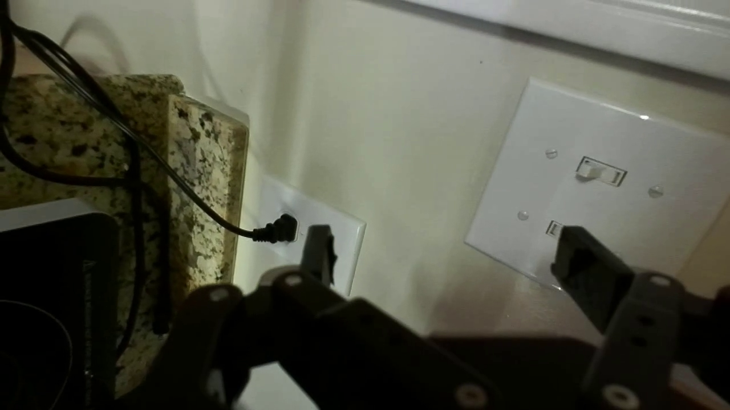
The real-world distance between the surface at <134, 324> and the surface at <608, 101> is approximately 52.8 cm.
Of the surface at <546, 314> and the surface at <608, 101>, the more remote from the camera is the surface at <546, 314>.
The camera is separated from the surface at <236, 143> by 40.6 cm.
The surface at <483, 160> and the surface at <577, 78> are 7.5 cm apart.
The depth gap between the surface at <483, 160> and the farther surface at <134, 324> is 20.5 cm.
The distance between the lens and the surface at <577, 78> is 24.9 cm.
